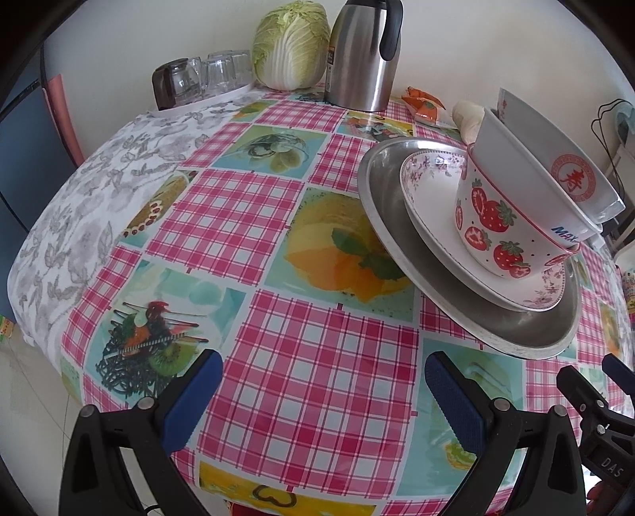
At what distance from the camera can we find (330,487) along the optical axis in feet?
0.352

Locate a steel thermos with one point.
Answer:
[361,56]

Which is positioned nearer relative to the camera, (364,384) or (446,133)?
(364,384)

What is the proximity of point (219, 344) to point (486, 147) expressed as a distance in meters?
0.214

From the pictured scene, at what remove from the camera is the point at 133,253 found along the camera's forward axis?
18.1 centimetres

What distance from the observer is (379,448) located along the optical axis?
0.121 metres

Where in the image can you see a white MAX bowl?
(516, 167)

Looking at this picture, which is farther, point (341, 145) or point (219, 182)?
point (341, 145)

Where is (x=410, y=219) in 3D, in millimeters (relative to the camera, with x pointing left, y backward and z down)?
(-59, -152, -40)

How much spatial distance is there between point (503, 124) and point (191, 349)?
0.789 feet

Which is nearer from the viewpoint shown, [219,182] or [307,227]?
[307,227]

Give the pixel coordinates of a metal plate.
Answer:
[476,318]

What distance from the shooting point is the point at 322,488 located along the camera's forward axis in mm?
107

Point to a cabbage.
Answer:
(292, 44)

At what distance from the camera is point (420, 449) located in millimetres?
121

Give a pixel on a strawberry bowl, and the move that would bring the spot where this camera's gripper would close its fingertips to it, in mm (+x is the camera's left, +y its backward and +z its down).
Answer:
(488, 226), offset (-105, 6, -68)

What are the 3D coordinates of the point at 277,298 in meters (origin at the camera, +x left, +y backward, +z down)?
(0.032, -0.172, 0.014)

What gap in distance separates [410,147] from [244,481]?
0.299 m

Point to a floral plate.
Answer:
[429,199]

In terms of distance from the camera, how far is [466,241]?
15.5cm

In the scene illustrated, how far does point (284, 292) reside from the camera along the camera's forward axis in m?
0.174

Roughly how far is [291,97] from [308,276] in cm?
40.3

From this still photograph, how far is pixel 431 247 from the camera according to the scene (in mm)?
134
